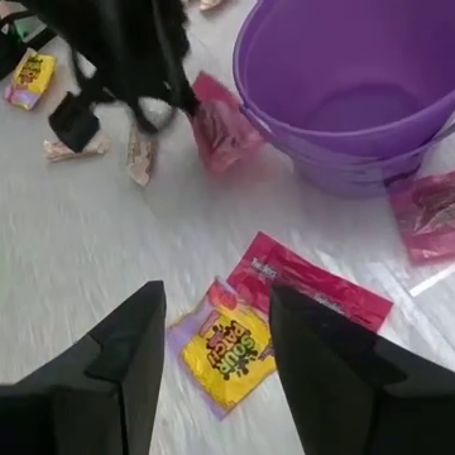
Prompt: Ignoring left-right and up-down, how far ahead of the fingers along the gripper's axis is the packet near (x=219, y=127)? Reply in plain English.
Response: Depth-wise, along the approach, the packet near (x=219, y=127) lies in front of the fingers by 10.9 inches.

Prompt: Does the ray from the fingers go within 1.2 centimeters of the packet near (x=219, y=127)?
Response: Nope

